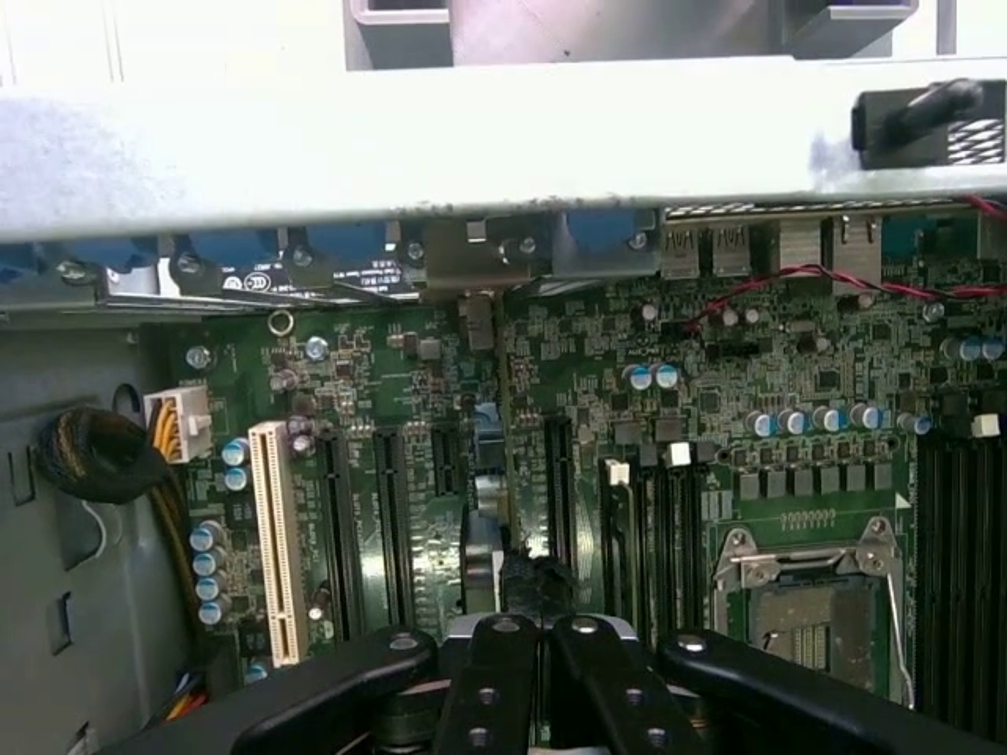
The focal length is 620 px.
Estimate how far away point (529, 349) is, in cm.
22.6
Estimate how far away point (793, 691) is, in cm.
8.7
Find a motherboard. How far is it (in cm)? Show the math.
Location: (700, 433)
Edge pixels: (188, 481), (945, 458)
Apparent span = √((945 - 188)² + (481 - 458)²) = 757 px
Physical span ≈ 28.2 cm
Distance from the camera = focal length × physical span / apparent span = 620 × 28.2 / 757 = 23.1 cm
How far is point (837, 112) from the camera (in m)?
0.075
